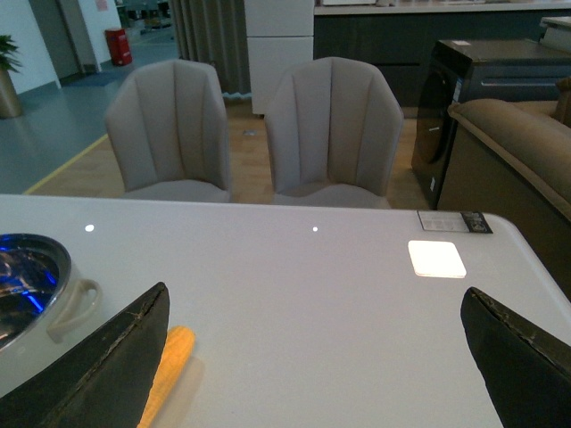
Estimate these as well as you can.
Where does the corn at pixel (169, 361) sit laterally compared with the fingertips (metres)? left by 0.148
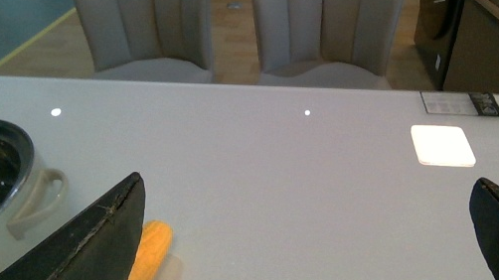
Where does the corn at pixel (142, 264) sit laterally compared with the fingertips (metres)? left by 0.150
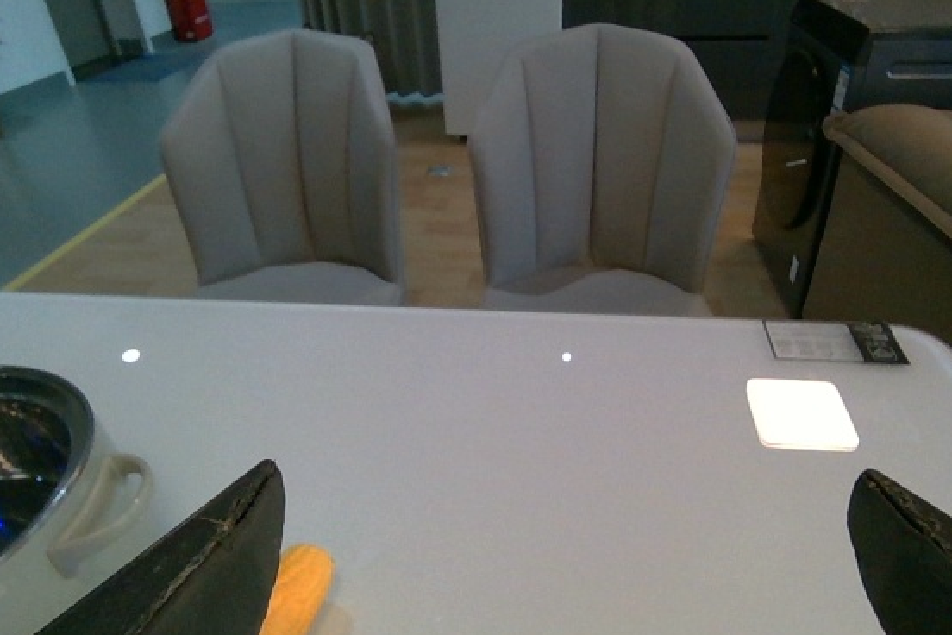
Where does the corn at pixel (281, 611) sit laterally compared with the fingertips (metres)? left by 0.150
